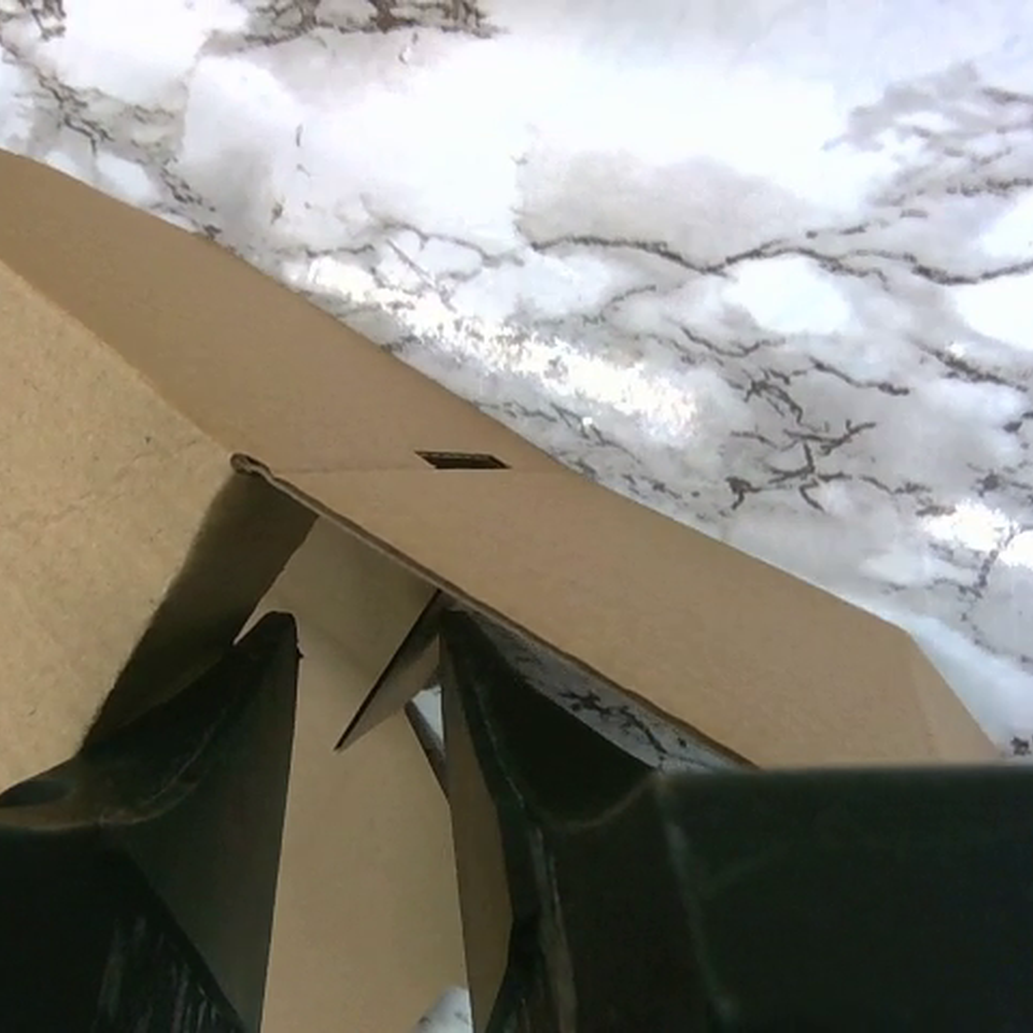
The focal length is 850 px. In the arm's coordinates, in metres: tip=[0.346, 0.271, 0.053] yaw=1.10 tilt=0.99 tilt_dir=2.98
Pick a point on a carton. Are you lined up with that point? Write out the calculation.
Carton: at (41, 442)
Spot straight below the gripper: (365, 632)
Error right in the picture ≈ -0.006 m
Error up in the picture ≈ 0.026 m
Picture right, in the arm's axes = (cos(yaw), sin(yaw)) = (cos(1.10), sin(1.10)) = (0.454, 0.891)
Picture up, in the arm's axes = (-sin(yaw), cos(yaw)) = (-0.891, 0.454)
Move = error right * picture right + error up * picture up = -0.006 * (0.454, 0.891) + 0.026 * (-0.891, 0.454) = (-0.026, 0.006) m
New position = tip + move = (0.346, 0.271) + (-0.026, 0.006) = (0.320, 0.277) m
Distance to move = sqrt((-0.026)^2 + 0.006^2) = 0.027 m
Lined up (within 0.02 m)? 0.027 >= 0.02, so no
